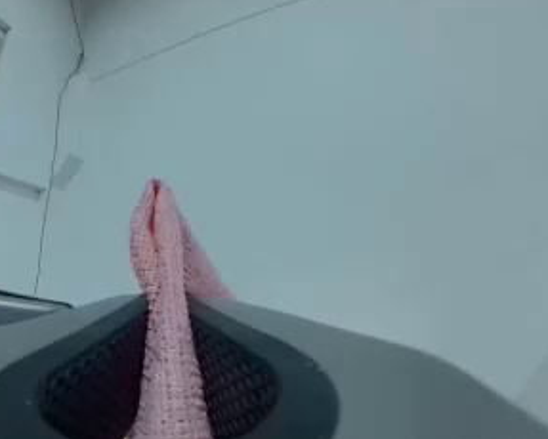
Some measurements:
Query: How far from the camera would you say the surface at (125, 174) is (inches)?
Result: Around 42.0 in.
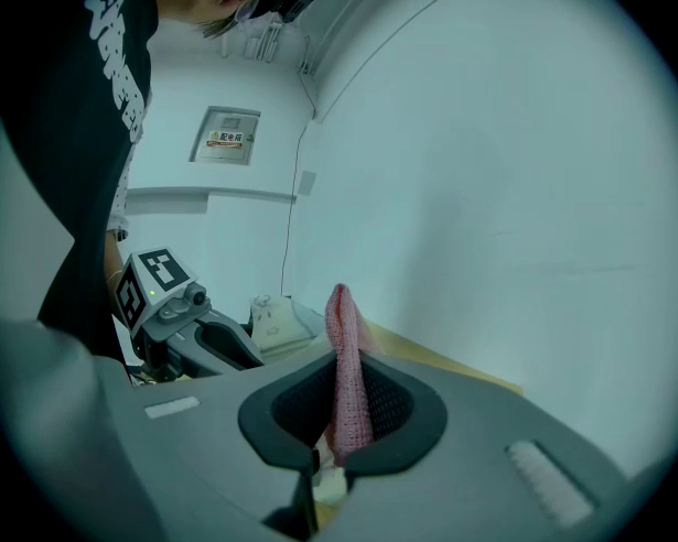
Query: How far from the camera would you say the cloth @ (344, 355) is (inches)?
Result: Around 3.6 in.
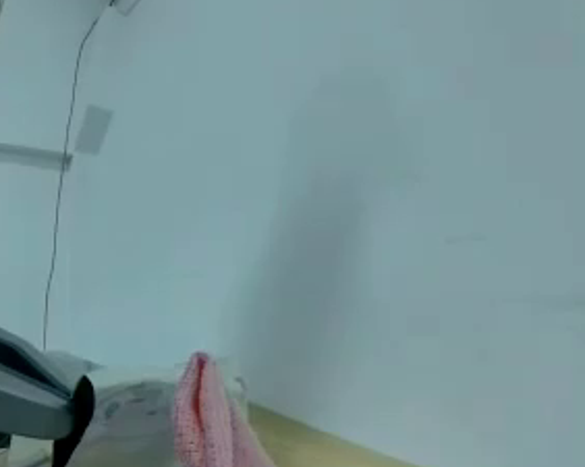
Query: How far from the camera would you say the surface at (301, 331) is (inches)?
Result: Around 19.8 in.
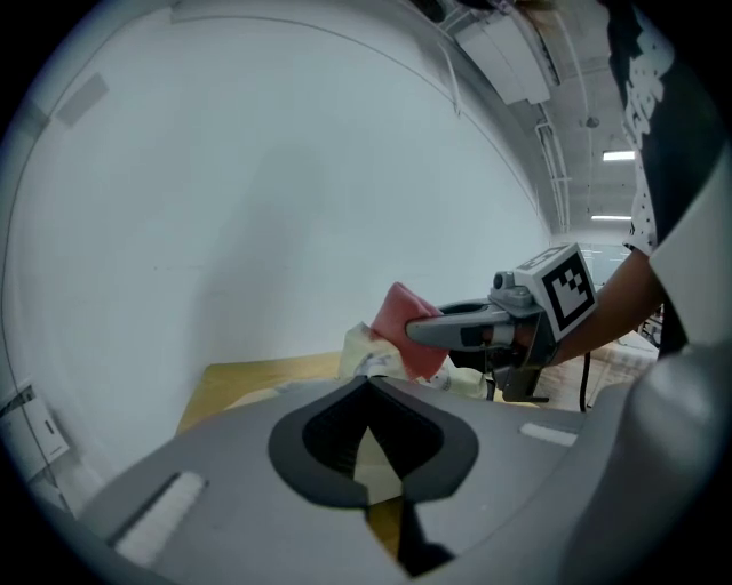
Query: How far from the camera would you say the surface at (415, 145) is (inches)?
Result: Around 22.5 in.
